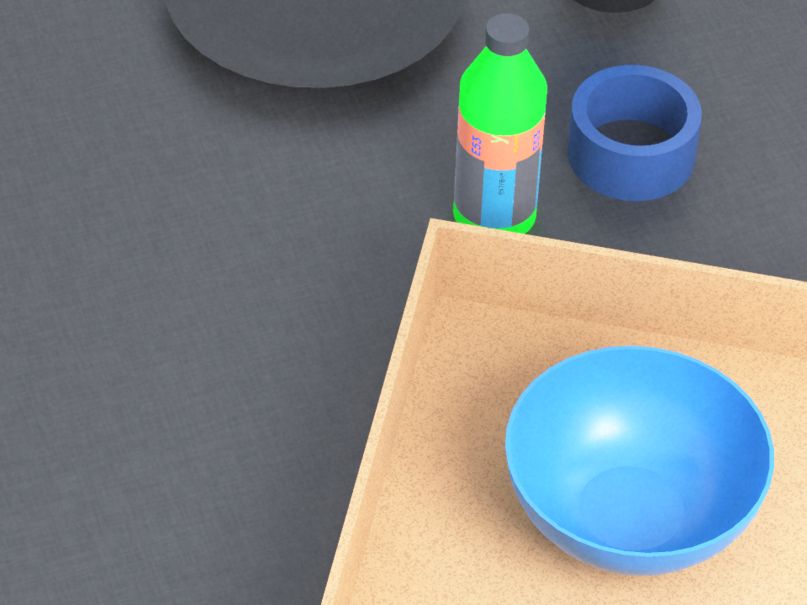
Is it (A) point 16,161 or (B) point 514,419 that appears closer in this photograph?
(B) point 514,419

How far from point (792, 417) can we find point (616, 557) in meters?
0.227

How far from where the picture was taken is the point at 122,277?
2.029 meters

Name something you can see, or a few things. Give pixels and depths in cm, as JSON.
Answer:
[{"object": "bottle", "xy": [500, 132], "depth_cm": 197.5}, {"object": "bowl", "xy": [638, 459], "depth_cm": 191.7}]

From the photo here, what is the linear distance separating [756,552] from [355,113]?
49.7 centimetres

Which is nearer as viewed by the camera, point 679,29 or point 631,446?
point 631,446

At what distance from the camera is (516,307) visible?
2.012 m

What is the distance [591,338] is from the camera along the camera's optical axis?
199.7cm

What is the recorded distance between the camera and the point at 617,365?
75.12 inches

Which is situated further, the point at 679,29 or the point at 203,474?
the point at 679,29

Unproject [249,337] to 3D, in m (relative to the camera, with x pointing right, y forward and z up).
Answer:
(-0.110, 1.994, -0.025)

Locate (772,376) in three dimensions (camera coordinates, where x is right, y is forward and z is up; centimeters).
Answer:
(26.2, 197.7, -5.2)

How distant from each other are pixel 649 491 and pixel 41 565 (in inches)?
16.25

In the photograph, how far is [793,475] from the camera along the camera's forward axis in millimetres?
1918

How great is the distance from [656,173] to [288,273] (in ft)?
0.933

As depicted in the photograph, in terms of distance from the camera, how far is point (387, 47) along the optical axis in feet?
7.168

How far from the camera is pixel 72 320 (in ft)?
6.562

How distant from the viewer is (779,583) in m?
1.857
